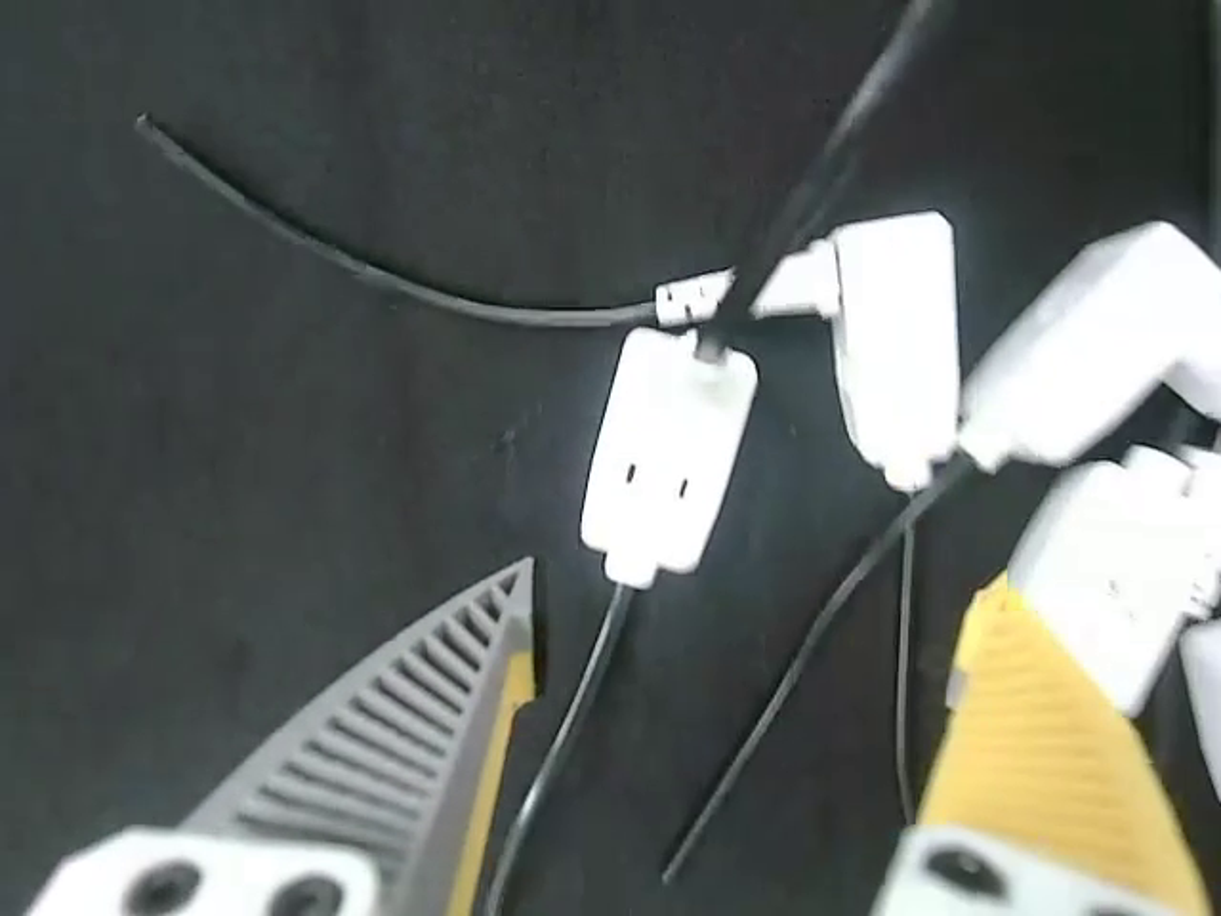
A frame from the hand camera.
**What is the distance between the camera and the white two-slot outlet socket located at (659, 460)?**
Roughly 18.3 cm.

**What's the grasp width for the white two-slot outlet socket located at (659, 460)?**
Just about 2.9 cm.

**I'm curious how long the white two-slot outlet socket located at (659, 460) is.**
I'd guess 5.7 cm.

